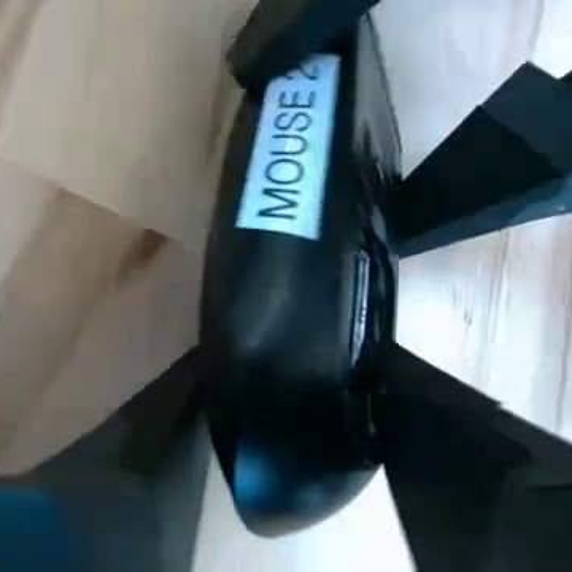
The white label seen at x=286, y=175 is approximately 1.3 centimeters in width.
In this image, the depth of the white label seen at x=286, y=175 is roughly 8.4 centimeters.
